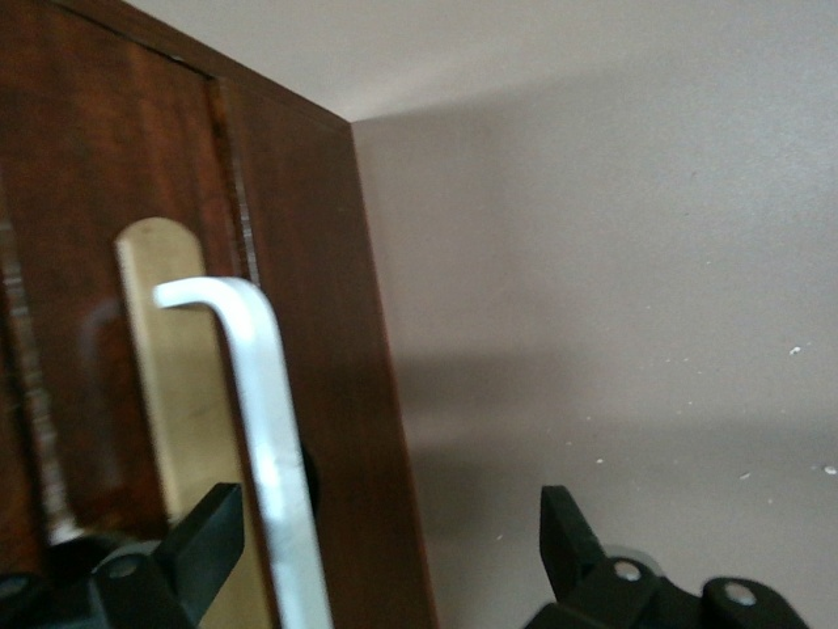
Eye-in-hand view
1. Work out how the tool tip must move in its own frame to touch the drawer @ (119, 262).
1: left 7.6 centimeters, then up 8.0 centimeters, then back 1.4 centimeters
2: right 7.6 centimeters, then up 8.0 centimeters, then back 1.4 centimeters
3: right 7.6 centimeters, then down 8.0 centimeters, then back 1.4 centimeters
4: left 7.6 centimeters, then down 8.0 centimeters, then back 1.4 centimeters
1
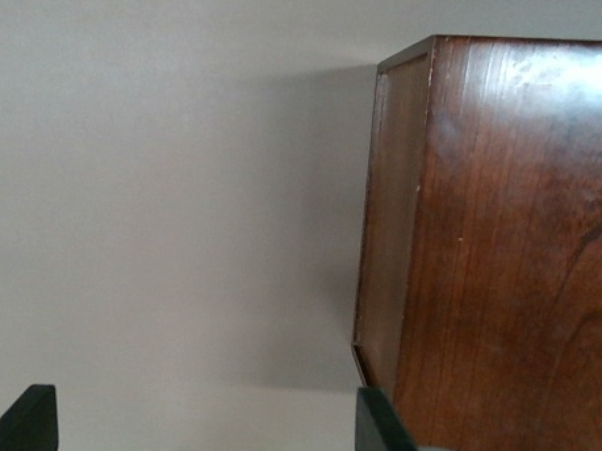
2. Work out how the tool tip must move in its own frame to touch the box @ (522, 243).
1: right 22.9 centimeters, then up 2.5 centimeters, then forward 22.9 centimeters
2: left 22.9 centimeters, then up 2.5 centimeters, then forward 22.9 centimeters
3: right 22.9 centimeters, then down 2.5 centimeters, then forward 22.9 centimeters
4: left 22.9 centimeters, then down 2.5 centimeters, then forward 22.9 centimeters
1
